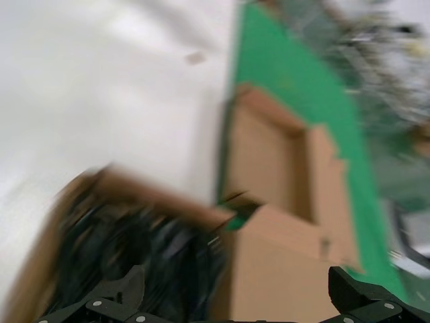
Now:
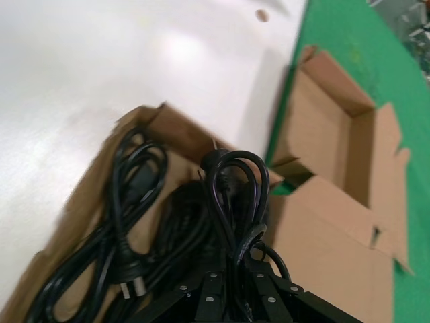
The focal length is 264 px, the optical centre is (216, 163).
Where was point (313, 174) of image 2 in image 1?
[262, 203]
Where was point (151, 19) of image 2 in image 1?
[86, 77]
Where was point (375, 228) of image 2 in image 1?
[323, 241]
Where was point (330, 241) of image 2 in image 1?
[286, 265]
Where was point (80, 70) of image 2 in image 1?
[14, 141]
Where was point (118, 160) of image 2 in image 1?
[65, 230]
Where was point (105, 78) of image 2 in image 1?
[43, 144]
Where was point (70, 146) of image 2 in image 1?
[11, 222]
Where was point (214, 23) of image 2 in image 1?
[151, 73]
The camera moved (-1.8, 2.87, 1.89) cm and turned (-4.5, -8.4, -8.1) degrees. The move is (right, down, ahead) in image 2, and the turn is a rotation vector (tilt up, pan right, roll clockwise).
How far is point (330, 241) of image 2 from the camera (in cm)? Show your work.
Match in image 1: (286, 265)
Lens distortion: small
Without the rotation = (286, 265) rotated by (4.5, 8.4, 8.1) degrees = (312, 258)
Parallax in x = 312 − 330 = -18 px
Pixels from centre = 312 − 216 = 96 px
Depth = (focal length × move right − pixels from centre × move ahead) / parallax = (264 × (-1.8) − 96 × 1.89) / (-18) = (-475.2 − 181.44) / (-18) = -656.64 / (-18) = 36.5 cm
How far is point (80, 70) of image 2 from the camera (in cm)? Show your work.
Match in image 1: (14, 141)
Lens distortion: small
Without the rotation = (14, 141) rotated by (4.5, 8.4, 8.1) degrees = (73, 99)
Parallax in y = 99 − 70 = 29 px
Pixels from centre = 99 − 163 = -64 px
Depth = (focal length × move down − pixels from centre × move ahead) / parallax = (264 × 2.87 − (-64) × 1.89) / 29 = (757.68 − (-120.96)) / 29 = 878.64 / 29 = 30.3 cm
